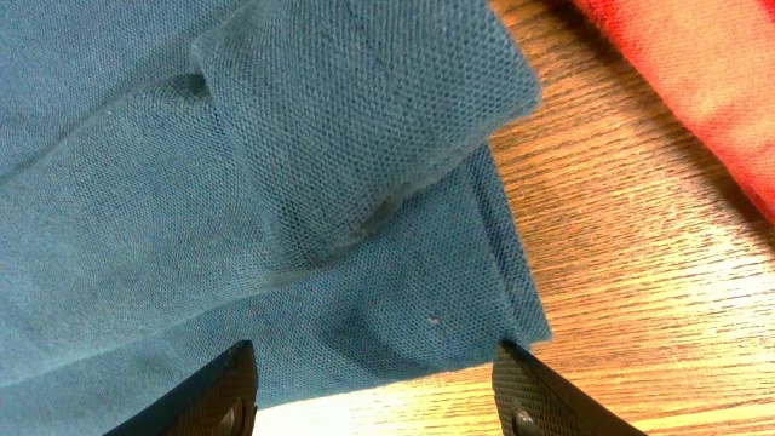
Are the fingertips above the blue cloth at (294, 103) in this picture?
No.
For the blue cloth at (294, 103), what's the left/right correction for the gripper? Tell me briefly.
That's 1.6cm left.
